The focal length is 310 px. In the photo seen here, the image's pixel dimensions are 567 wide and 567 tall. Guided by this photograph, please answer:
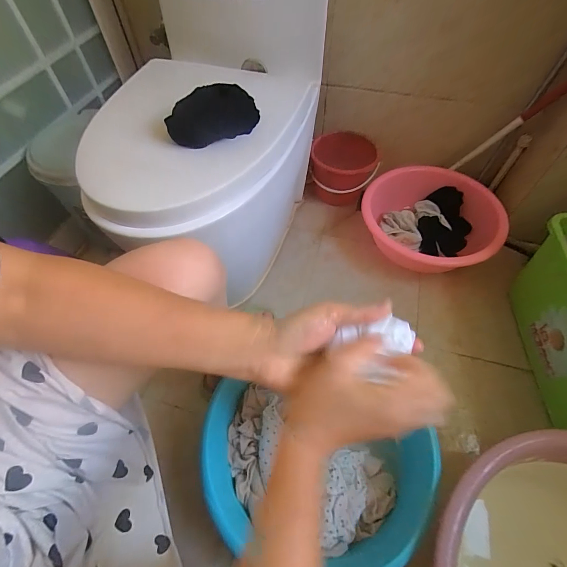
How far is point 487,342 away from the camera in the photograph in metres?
0.799

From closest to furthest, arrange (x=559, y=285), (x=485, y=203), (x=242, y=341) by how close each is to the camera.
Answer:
(x=242, y=341) < (x=559, y=285) < (x=485, y=203)

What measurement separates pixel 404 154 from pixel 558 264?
0.550 m

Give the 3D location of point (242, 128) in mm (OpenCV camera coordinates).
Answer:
(-69, -263, 534)

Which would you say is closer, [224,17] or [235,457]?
[235,457]

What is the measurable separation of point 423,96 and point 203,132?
2.280 ft

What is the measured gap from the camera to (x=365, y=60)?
0.874 m

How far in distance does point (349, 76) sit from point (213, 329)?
93.8 centimetres

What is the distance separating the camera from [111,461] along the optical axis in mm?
382

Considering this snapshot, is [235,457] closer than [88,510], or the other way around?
[88,510]

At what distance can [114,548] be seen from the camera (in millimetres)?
386

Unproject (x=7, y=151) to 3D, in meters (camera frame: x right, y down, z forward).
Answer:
(-0.635, -0.304, 0.721)

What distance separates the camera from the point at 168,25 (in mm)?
979

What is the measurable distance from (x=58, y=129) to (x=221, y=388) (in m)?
0.751

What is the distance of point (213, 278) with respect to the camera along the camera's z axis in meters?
0.358

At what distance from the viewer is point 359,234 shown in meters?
0.992

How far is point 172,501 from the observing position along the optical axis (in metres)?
0.645

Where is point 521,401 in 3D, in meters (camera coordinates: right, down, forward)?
(0.558, 0.276, 0.736)

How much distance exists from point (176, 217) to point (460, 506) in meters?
0.600

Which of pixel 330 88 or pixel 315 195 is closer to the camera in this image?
pixel 330 88

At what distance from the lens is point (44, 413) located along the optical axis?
1.000ft

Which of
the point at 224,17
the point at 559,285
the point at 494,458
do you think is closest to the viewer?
the point at 494,458

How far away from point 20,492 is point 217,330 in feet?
0.886
